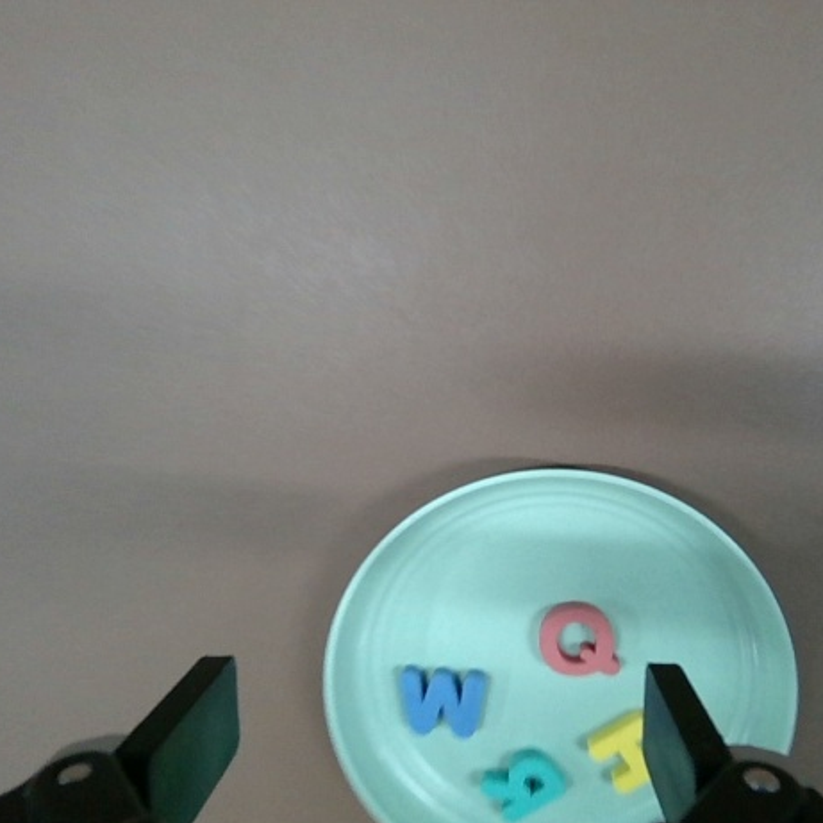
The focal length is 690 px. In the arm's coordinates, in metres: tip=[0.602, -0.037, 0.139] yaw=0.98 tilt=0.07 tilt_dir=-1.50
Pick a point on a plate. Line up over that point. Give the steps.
Plate: at (498, 572)
Spot straight below the gripper: (481, 533)
Offset right in the image: about 0.008 m
Offset up in the image: about -0.019 m
Image right, in the arm's axes = (cos(yaw), sin(yaw)) = (cos(0.98), sin(0.98)) = (0.557, 0.830)
Image up, in the arm's axes = (-sin(yaw), cos(yaw)) = (-0.830, 0.557)
Move = offset right * image right + offset up * image up = 0.008 * (0.557, 0.830) + (-0.019) * (-0.830, 0.557) = (0.020, -0.004) m
Target = tip + move = (0.602, -0.037) + (0.020, -0.004) = (0.622, -0.041) m
Distance to move = sqrt(0.020^2 + (-0.004)^2) = 0.02040 m
Lined up already (within 0.02 m)? 0.02040 >= 0.02, so no
